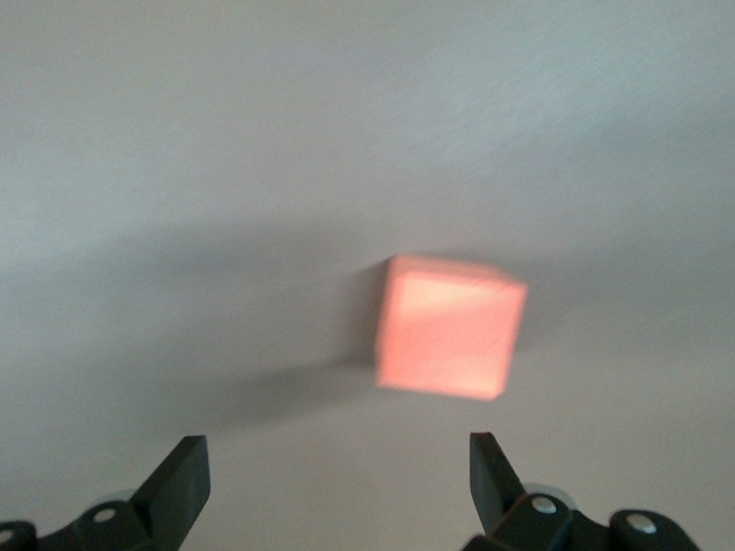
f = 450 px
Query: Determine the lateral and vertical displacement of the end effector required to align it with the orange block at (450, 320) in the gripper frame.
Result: Right: 5.2cm and up: 3.1cm
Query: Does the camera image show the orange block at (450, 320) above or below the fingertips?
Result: Above
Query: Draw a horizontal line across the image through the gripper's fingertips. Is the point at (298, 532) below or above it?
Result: Below
